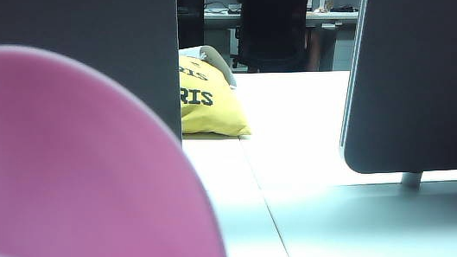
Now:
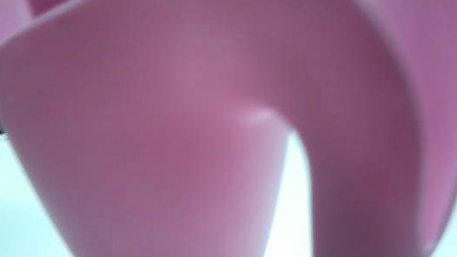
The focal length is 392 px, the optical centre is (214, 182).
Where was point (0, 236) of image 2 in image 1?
out of view
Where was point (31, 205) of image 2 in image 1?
out of view
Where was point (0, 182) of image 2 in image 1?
out of view
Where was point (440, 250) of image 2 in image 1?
out of view
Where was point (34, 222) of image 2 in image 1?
out of view
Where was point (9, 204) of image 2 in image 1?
out of view
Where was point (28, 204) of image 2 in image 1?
out of view
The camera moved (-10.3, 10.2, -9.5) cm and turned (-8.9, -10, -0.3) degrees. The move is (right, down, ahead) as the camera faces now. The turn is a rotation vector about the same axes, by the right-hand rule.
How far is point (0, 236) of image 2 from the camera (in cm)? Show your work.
Same point in image 1: out of view, so can't triangulate
Depth by eye ≈ 34.2 cm
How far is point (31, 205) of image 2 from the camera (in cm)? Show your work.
Same point in image 1: out of view, so can't triangulate
Depth by eye ≈ 37.6 cm
